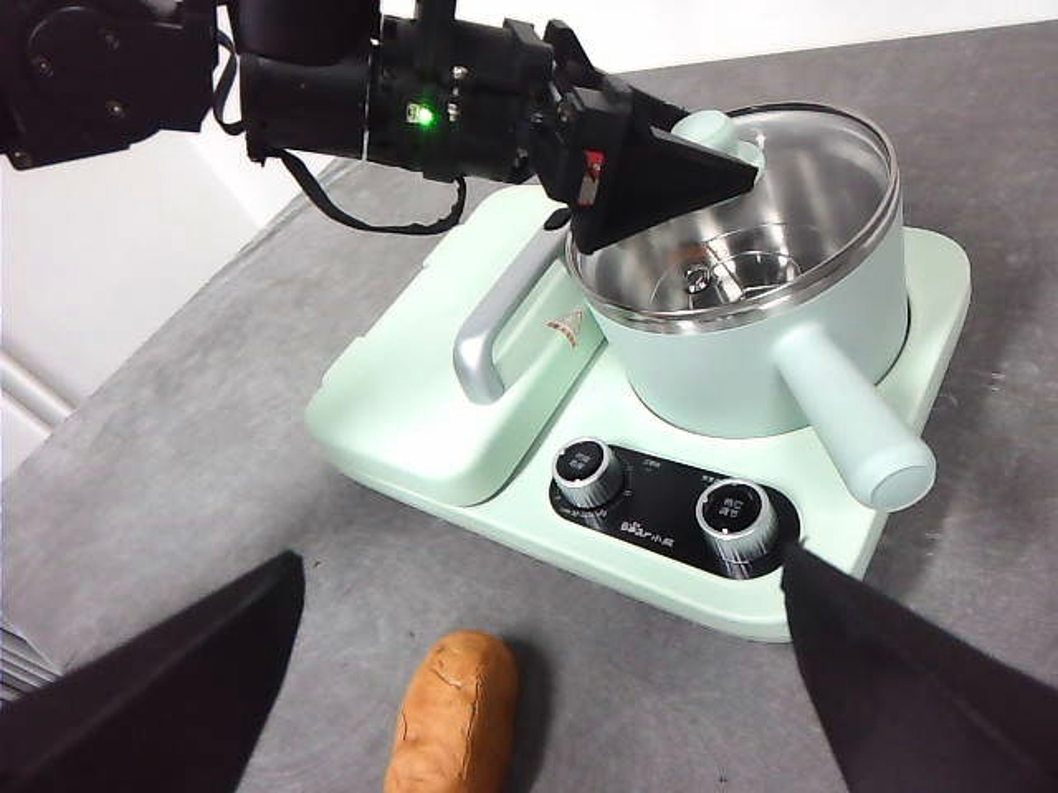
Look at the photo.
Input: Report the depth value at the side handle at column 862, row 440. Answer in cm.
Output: Estimated at 27.6 cm.
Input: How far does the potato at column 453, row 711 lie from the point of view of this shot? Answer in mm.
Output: The camera is 353 mm from the potato at column 453, row 711.
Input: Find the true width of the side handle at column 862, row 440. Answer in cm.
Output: 2.9 cm wide.
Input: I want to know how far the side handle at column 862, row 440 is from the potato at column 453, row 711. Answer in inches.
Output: Around 8.7 in.
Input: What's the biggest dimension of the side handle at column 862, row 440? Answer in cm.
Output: Looks like 8.6 cm.
